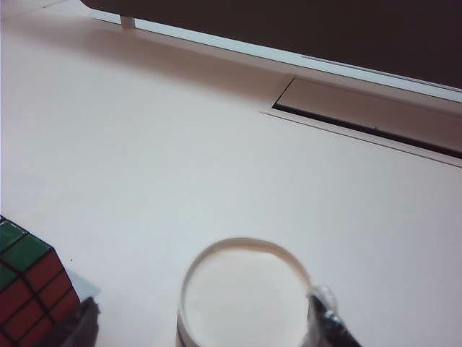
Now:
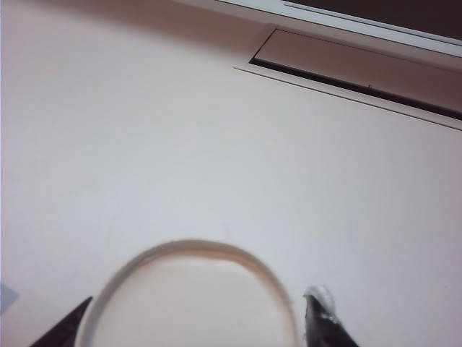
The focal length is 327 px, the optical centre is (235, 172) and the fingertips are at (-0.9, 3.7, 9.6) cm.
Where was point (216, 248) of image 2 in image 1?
[259, 244]
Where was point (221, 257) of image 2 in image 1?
[263, 250]
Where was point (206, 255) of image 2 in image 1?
[252, 248]
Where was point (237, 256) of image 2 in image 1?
[274, 250]
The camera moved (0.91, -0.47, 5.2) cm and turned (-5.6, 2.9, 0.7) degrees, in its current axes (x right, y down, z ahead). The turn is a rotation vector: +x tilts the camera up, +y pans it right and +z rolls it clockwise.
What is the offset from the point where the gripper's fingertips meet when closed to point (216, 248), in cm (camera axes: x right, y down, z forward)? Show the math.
Same point in image 1: (259, 244)
Lens distortion: small
Without the rotation = (259, 244) rotated by (5.6, -2.9, -0.7) degrees = (243, 211)
Parallax in y = 211 - 248 = -37 px
Pixels from centre = 211 - 172 = 39 px
Depth = (focal length * move down - pixels from centre * move ahead) / parallax = (327 * (-0.47) - 39 * 5.2) / (-37) = (-153.69 - 202.8) / (-37) = -356.49 / (-37) = 9.6 cm
Right of the camera = (x - centre x) * depth / focal length = (216 - 235) * 9.6 / 327 = -0.6 cm
Down from the camera = (y - centre y) * depth / focal length = (248 - 172) * 9.6 / 327 = 2.2 cm
From the fingertips = (right, down, depth) - fingertips = (-0.6, 2.2, 9.6) - (-0.9, 3.7, 9.6) = (0.3, -1.5, 0.0) cm
Between the fingers? maybe
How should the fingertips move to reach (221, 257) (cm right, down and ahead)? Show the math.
Same point in image 1: (263, 250)
Lens distortion: small
Without the rotation = (263, 250) rotated by (5.6, -2.9, -0.7) degrees = (247, 216)
Parallax in y = 216 - 257 = -41 px
Pixels from centre = 216 - 172 = 44 px
Depth = (focal length * move down - pixels from centre * move ahead) / parallax = (327 * (-0.47) - 44 * 5.2) / (-41) = (-153.69 - 228.8) / (-41) = -382.49 / (-41) = 9.3 cm
Right of the camera = (x - centre x) * depth / focal length = (221 - 235) * 9.3 / 327 = -0.4 cm
Down from the camera = (y - centre y) * depth / focal length = (257 - 172) * 9.3 / 327 = 2.4 cm
From the fingertips = (right, down, depth) - fingertips = (-0.4, 2.4, 9.3) - (-0.9, 3.7, 9.6) = (0.5, -1.3, -0.3) cm
Between the fingers? maybe
